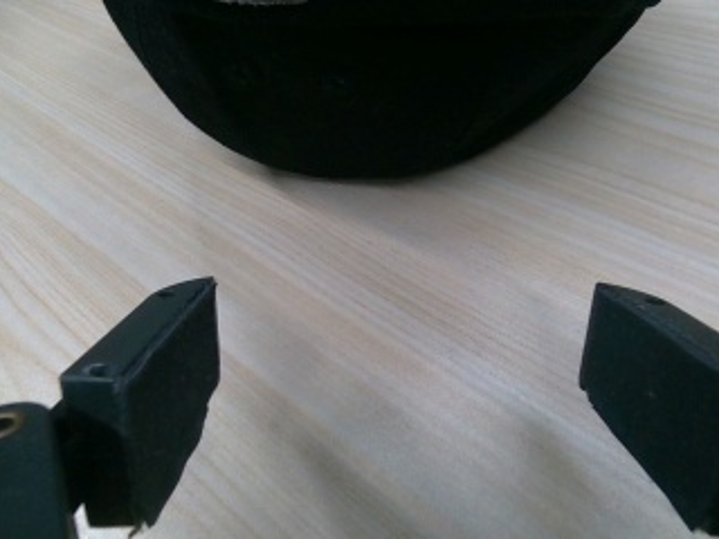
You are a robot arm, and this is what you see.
### Find the depth of the point at column 50, row 212. Measure in inches. No need to be exact. Just the number.
7

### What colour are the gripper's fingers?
Black or very dark.

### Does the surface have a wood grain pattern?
Yes, the surface shows streaks of wood grain.

### which of the black cap at column 371, row 77 and the point at column 73, row 185 does the camera see from farther away
point at column 73, row 185

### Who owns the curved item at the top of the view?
I can't tell from the photo who owns it.

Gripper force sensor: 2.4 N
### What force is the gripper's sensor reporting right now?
The gripper force sensor reads 2.4 N.

